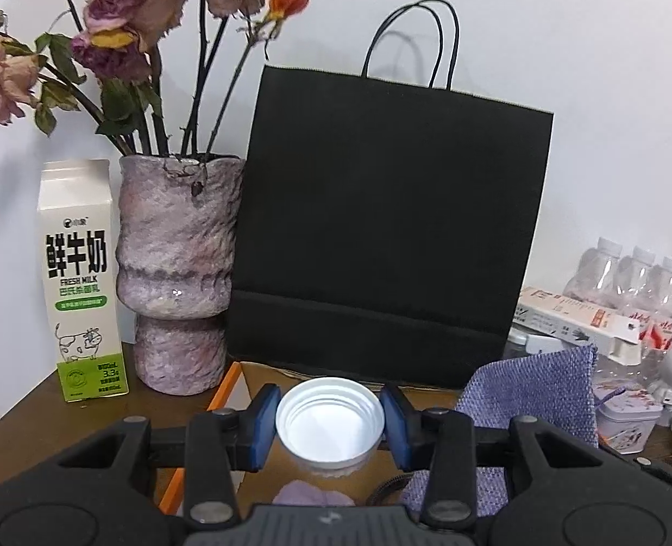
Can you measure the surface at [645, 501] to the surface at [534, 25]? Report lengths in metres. ~0.485 metres
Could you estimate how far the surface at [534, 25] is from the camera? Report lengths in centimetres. ~36.2 centimetres
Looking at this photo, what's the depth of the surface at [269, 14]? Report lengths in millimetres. ~189 millimetres
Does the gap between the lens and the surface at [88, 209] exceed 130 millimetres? yes
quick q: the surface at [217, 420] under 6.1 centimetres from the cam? no
